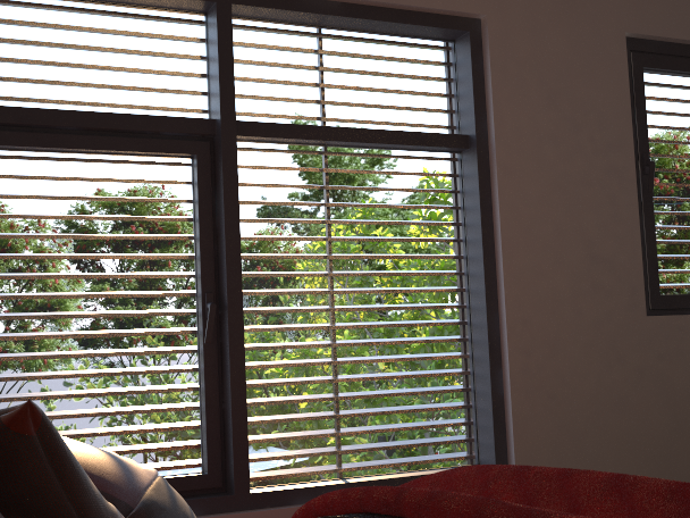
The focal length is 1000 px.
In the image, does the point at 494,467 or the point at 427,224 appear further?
the point at 427,224

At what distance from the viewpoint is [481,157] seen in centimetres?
420

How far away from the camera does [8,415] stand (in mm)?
1107

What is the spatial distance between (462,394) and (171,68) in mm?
1750

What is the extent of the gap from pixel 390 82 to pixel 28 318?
5.69 ft

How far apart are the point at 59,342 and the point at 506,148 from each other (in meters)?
1.94

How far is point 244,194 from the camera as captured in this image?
389 centimetres

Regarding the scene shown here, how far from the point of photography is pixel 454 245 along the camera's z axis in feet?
13.9

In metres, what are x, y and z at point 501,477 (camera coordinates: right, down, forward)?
(0.38, 0.54, 2.44)

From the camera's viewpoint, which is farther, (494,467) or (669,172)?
(669,172)

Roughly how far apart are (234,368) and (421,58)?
1.57 m

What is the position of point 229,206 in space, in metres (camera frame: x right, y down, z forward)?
(-0.42, -0.19, 3.73)

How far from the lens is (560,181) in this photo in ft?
14.1

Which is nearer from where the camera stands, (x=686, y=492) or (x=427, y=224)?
(x=686, y=492)

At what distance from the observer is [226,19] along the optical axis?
3.81 meters

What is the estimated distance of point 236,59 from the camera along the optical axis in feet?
12.9

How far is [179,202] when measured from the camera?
3.79 m

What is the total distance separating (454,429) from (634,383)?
0.84 m

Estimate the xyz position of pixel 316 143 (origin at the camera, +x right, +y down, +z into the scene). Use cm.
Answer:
(-11, -46, 403)

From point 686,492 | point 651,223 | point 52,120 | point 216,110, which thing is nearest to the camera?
point 686,492

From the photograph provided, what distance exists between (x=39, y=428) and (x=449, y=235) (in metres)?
3.22

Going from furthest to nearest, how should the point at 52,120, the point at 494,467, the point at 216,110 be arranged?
the point at 216,110, the point at 52,120, the point at 494,467

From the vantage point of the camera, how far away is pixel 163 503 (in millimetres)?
1900
